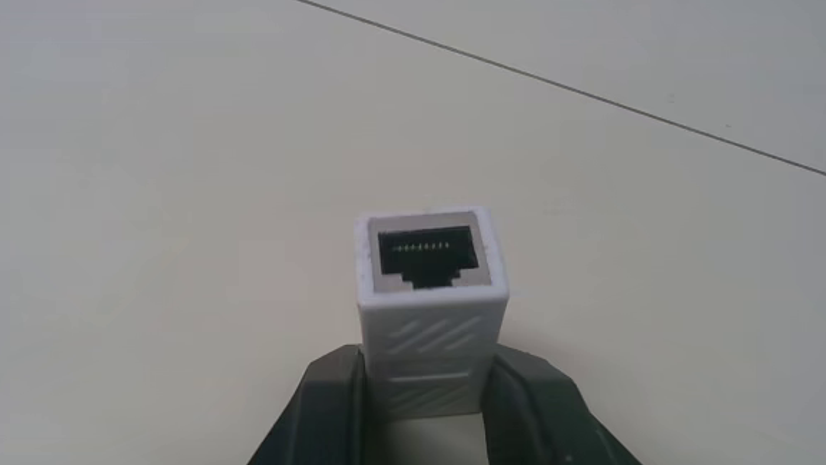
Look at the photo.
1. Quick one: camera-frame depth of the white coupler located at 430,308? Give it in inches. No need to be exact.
Roughly 3 in.
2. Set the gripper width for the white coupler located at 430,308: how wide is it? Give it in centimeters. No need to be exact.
Around 2 cm across.
